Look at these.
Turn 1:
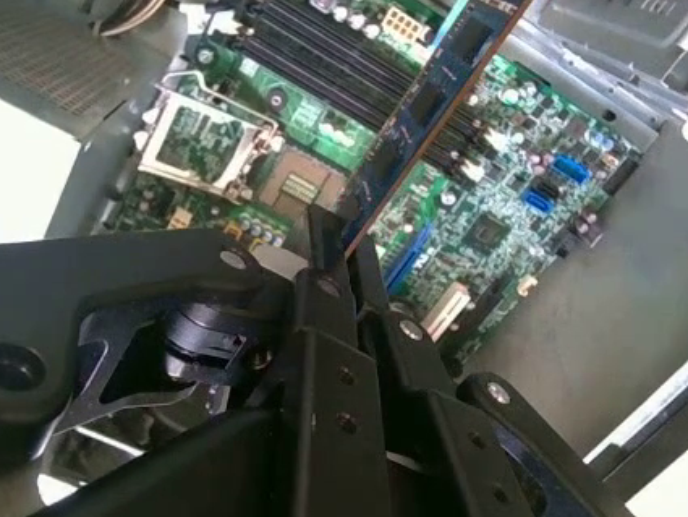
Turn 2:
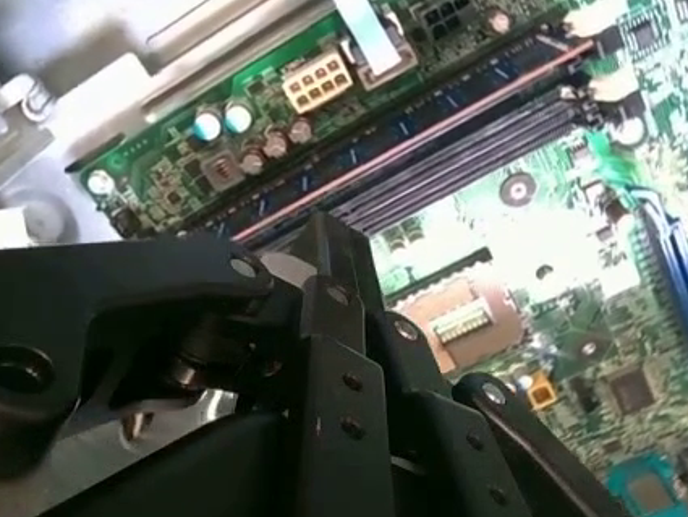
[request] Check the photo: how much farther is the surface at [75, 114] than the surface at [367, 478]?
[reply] 12.8cm
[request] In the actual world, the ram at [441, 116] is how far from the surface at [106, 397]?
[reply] 11.9cm
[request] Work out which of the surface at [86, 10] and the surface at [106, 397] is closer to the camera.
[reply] the surface at [106, 397]
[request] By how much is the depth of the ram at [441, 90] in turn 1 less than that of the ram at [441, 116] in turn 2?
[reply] 3.6cm
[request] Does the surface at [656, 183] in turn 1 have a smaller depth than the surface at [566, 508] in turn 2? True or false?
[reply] false
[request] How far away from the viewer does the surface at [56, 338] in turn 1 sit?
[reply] 7.4cm
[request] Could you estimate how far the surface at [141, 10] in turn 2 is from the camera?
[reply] 19.8cm
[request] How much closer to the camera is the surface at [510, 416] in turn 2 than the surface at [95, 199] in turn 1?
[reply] 22.3cm
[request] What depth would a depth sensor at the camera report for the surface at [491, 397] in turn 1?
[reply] 11.3cm
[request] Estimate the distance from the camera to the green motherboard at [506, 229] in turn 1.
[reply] 39.0cm
